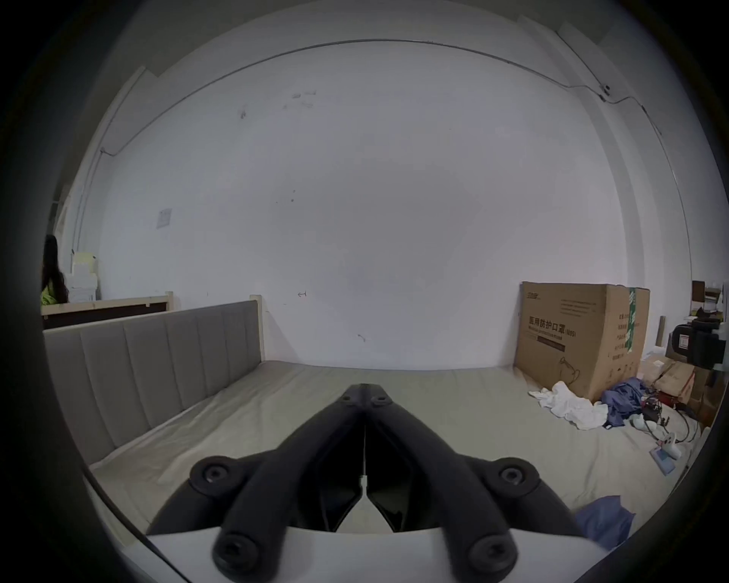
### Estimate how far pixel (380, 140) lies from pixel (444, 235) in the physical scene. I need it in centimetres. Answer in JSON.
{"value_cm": 69.4}

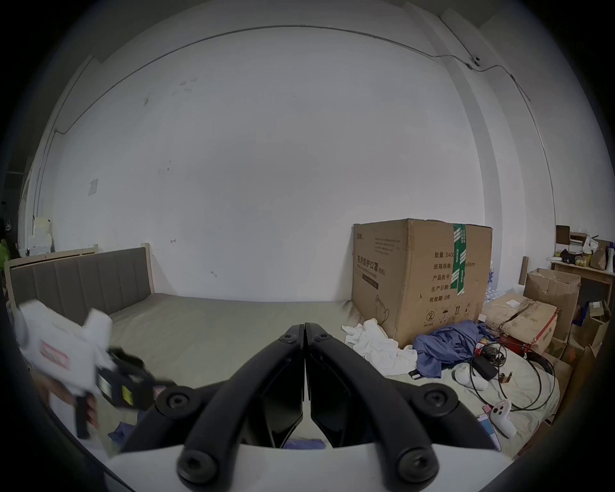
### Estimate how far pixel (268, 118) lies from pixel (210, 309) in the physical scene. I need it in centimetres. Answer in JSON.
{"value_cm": 130.6}

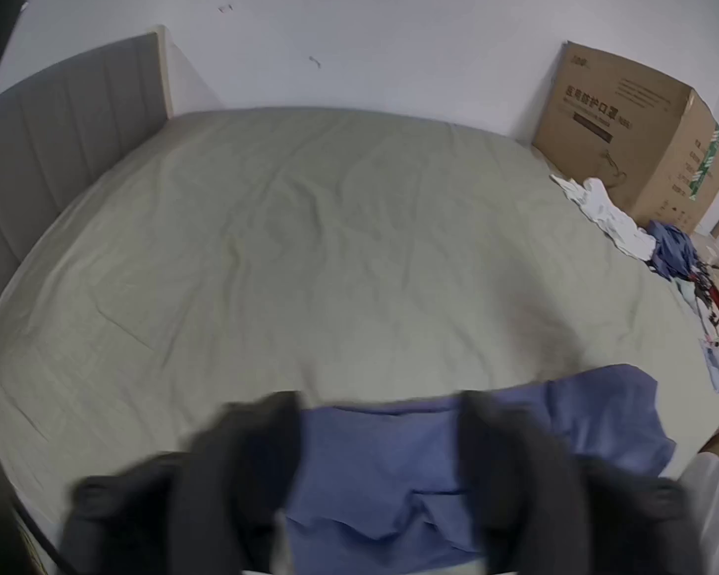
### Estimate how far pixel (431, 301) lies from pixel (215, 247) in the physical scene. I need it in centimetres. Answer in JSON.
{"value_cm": 30.7}

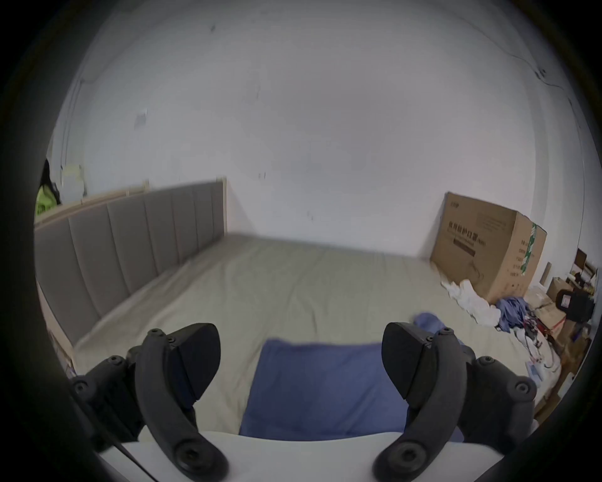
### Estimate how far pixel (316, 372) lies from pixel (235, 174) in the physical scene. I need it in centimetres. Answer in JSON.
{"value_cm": 116.7}

